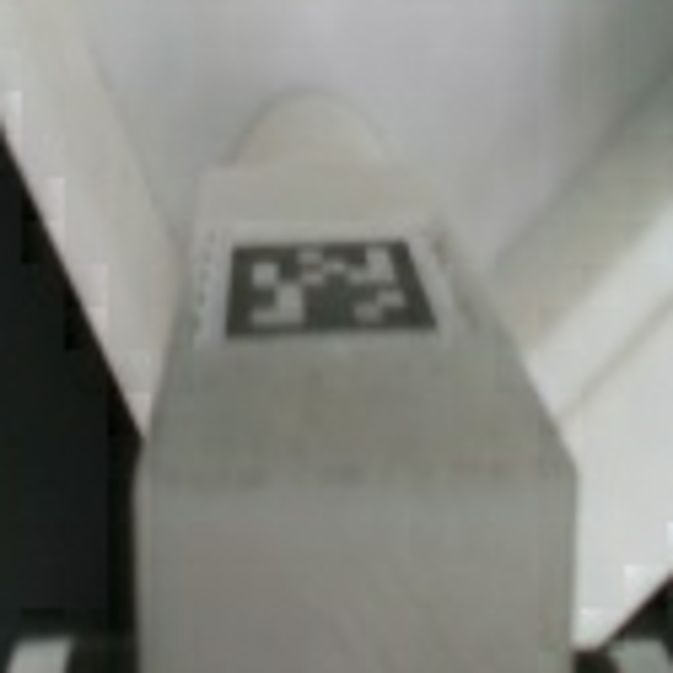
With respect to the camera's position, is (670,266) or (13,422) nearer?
(670,266)

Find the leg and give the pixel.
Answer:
(341,578)

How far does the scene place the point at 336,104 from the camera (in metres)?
0.14

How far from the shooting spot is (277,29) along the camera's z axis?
14.0cm

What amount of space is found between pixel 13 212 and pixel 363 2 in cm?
6.6

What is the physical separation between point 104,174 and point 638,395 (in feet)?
0.27

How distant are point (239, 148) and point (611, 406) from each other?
0.208 ft

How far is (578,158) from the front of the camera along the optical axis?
5.69 inches

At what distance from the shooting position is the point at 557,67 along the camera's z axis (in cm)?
14.2

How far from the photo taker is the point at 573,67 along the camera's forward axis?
0.465ft

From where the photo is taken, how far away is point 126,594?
0.16 m

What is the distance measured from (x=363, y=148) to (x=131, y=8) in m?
0.04

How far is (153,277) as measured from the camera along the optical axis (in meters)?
0.14

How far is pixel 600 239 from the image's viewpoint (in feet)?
0.42

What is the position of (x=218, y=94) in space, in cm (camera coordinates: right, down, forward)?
(-2.0, -2.3, 14.2)

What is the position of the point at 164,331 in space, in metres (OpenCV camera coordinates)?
(-0.027, 0.000, 0.131)

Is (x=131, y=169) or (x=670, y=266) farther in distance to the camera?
(x=131, y=169)

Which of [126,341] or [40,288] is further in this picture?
[40,288]
